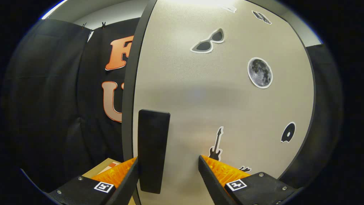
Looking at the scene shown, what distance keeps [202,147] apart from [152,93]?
0.100 metres

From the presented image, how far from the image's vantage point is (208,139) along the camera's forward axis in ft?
0.455

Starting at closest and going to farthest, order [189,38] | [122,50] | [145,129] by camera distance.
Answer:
1. [145,129]
2. [189,38]
3. [122,50]

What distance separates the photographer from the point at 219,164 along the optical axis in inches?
4.42

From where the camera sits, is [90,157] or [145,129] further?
[90,157]

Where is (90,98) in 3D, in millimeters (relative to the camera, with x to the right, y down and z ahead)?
(-701, -44, 710)

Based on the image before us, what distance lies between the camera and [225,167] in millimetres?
101

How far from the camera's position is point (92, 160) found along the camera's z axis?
2.310 ft

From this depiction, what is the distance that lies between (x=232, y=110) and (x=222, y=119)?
18 millimetres

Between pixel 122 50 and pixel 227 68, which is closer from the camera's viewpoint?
pixel 227 68

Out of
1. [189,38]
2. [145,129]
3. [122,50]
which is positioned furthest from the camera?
[122,50]

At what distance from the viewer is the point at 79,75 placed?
2.265 feet

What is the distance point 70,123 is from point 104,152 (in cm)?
40.5

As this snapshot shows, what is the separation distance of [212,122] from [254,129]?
2.58 inches

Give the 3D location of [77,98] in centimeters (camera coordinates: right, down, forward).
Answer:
(-84.8, -5.5, 67.8)

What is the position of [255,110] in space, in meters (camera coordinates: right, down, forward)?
(0.099, 0.010, 0.135)

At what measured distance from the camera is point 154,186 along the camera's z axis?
0.372ft

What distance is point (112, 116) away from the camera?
71.3 centimetres

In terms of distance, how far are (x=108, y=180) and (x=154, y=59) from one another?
0.157m

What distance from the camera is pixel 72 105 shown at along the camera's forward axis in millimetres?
618

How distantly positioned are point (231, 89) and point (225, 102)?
0.021m

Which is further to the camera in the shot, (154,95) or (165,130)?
(154,95)

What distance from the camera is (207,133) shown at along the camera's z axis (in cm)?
13.8
